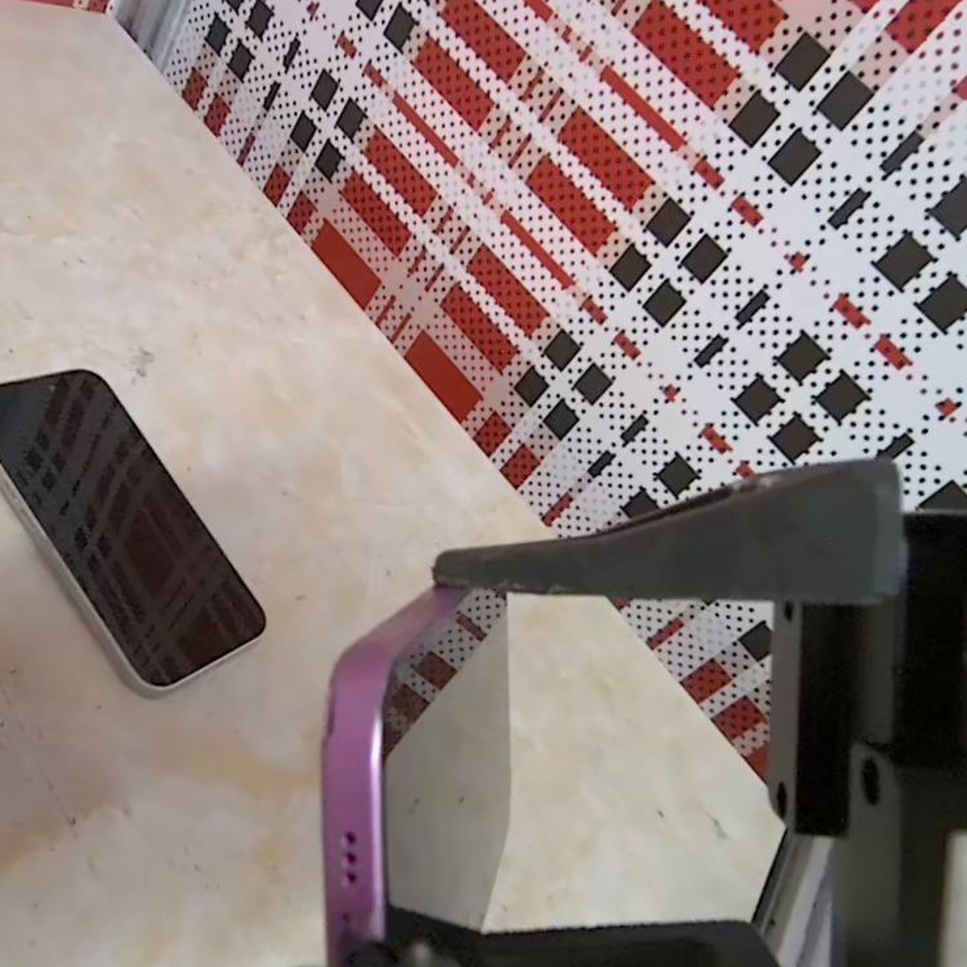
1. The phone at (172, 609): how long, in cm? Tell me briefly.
Estimated 14.9 centimeters.
